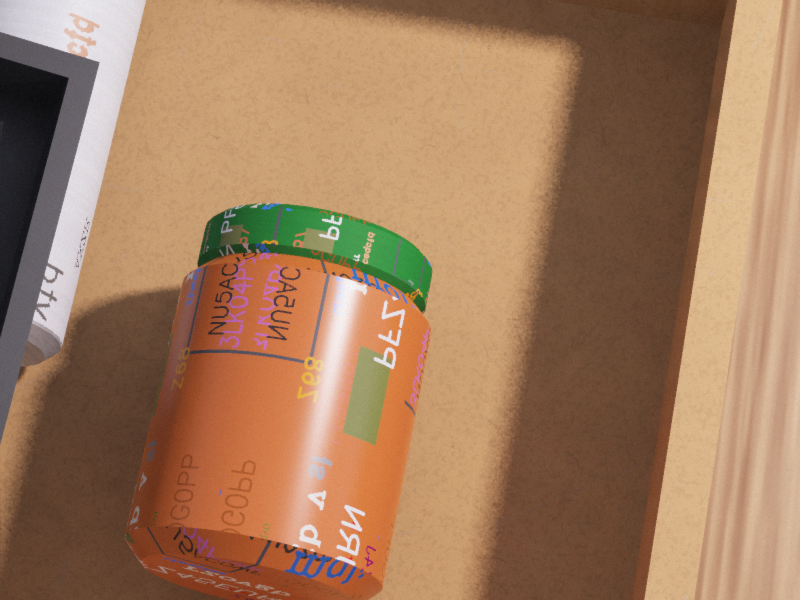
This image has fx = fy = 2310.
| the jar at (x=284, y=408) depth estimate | 0.62 meters. |
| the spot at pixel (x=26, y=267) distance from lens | 0.63 meters. |
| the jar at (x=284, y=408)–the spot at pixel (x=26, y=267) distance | 0.08 meters. |
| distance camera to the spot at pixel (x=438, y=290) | 0.71 meters. |
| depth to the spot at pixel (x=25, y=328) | 0.63 meters. |
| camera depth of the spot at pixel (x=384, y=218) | 0.72 meters. |
